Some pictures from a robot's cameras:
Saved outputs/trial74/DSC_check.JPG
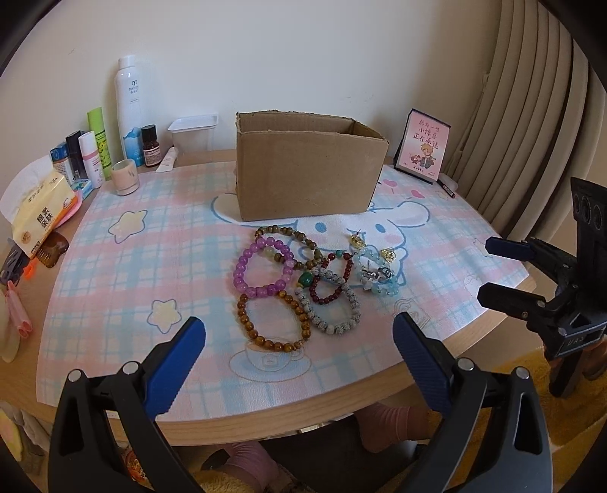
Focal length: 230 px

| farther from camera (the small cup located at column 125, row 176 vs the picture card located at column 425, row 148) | the picture card |
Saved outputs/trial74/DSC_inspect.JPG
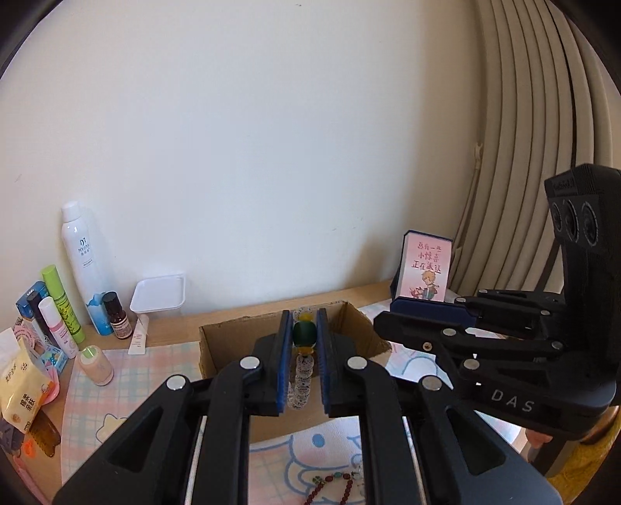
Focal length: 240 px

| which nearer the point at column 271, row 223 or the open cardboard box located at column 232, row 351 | the open cardboard box located at column 232, row 351 |
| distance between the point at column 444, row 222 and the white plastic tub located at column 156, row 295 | 27 in |
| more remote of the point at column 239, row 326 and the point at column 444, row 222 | the point at column 444, row 222 |
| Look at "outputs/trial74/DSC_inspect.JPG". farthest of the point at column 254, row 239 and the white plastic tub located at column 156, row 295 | the point at column 254, row 239 |
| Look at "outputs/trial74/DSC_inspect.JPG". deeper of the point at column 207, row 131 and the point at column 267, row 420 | the point at column 207, row 131 |
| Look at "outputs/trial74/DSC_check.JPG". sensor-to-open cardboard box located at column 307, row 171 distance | 10 in |
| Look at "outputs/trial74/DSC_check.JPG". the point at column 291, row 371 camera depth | 6 in |
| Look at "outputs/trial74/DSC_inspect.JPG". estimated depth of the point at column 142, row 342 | 12 in |
